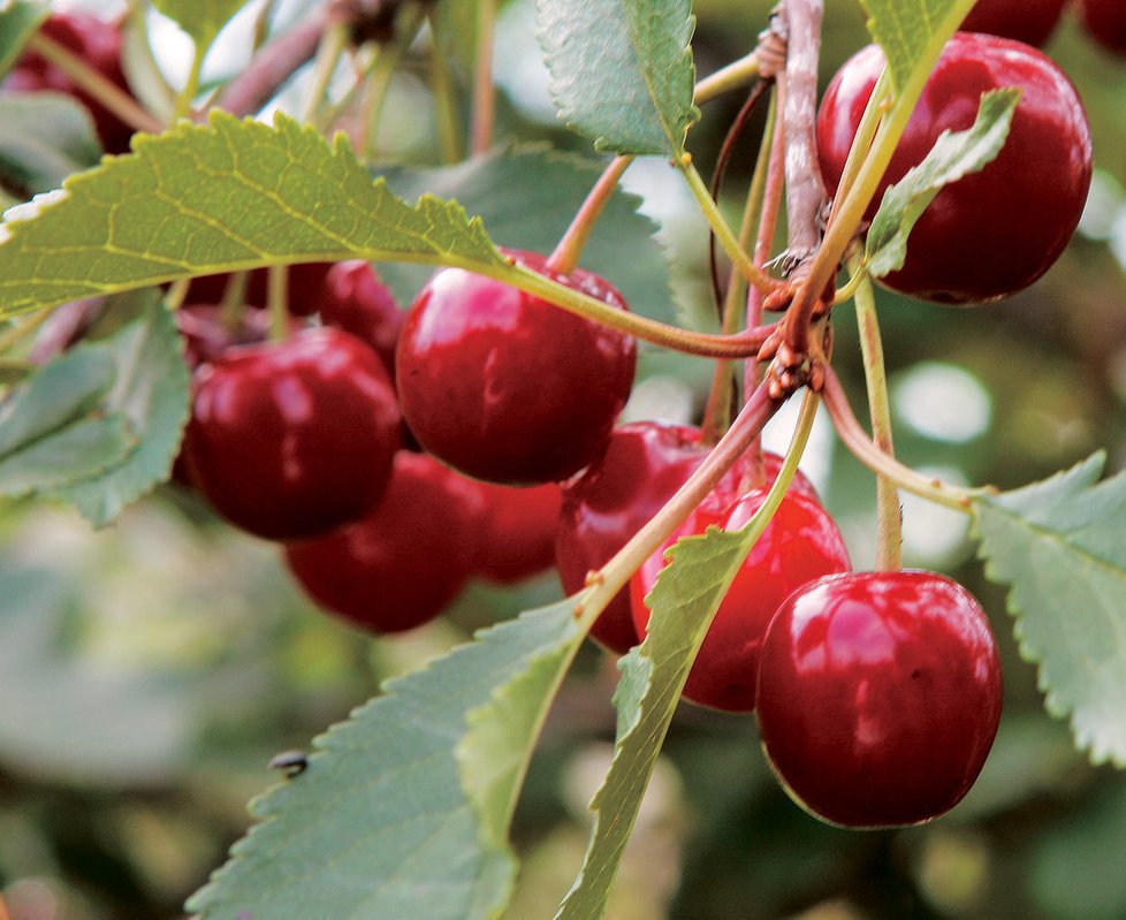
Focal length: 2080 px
the overlapping leaf at (937, 176) distance to camera:
0.142 meters
the surface at (568, 5) distance to camera:
0.165 meters
the green cherry stem at (879, 424) distance to camera:
0.157 meters
the ripe red cherry at (990, 200) distance to camera:
0.153 meters
